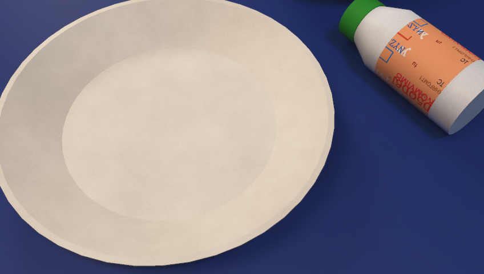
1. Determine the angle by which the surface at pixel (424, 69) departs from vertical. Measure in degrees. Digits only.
41
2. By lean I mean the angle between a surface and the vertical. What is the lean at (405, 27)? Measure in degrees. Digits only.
75
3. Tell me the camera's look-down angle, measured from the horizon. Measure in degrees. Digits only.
55
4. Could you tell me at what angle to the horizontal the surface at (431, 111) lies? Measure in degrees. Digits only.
81
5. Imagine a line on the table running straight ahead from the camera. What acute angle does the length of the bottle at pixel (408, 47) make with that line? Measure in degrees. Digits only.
37
